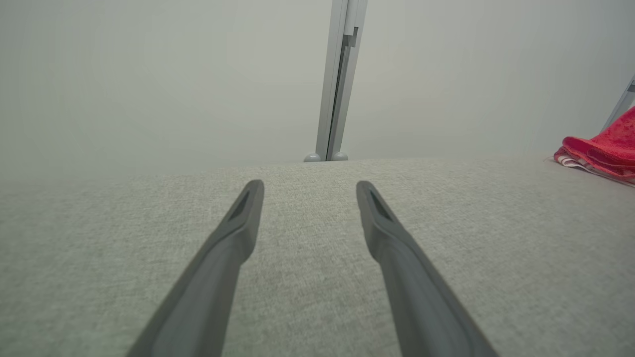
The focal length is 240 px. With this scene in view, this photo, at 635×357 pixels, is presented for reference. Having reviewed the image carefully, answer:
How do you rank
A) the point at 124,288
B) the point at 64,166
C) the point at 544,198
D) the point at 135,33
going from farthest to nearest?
the point at 64,166 > the point at 135,33 > the point at 544,198 > the point at 124,288

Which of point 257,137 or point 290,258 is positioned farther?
point 257,137

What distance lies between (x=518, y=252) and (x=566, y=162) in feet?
0.831

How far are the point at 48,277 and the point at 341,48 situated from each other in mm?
494

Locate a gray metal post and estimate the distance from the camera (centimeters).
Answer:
[340, 75], 50.0 centimeters

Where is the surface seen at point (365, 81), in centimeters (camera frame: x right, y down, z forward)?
(10.5, -19.2, 50.9)

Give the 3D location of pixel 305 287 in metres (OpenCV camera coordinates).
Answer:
(-0.005, 0.054, 0.113)

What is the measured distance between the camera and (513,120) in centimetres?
68.0

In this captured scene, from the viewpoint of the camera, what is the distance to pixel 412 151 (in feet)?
2.106

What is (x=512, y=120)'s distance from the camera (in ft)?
2.229

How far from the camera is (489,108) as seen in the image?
0.634m

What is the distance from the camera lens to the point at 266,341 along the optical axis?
0.299ft

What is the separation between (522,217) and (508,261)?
0.060 m

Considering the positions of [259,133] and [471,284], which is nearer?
[471,284]

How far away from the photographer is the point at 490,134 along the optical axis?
2.246 feet

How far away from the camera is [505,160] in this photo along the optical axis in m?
0.284

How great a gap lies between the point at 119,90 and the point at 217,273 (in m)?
0.471

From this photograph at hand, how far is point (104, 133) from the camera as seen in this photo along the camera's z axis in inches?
16.39
